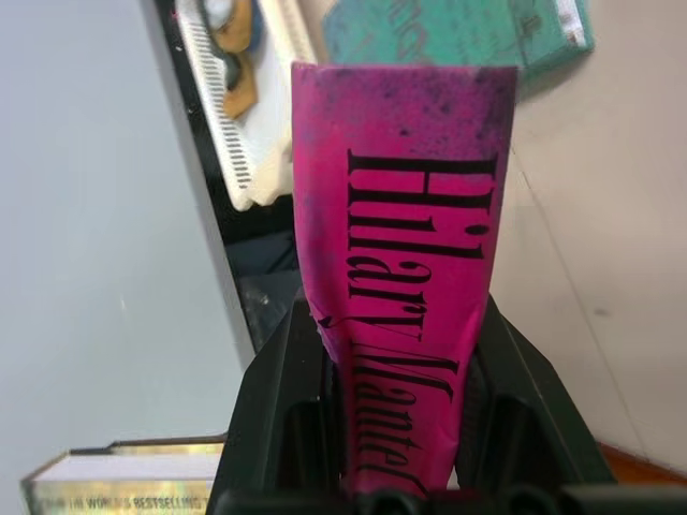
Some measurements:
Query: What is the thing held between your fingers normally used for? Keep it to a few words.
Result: reading
Query: How far away from the viewer does the point at (468, 425) sit? Round it. Spell it out.
Result: three inches
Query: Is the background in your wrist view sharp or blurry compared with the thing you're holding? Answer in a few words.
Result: blurrier than the held item
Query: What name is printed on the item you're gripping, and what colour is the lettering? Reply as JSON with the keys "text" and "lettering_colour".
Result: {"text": "Hilary Mantel", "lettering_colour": "black"}
Query: Measure how far the bright pink book at pixel (403, 215) and the point at (324, 377) are from each other. Round it. Spell it out.
Result: one inch
Query: what depth is the bright pink book at pixel (403, 215) at
Round it. Spell it out.
Result: two inches
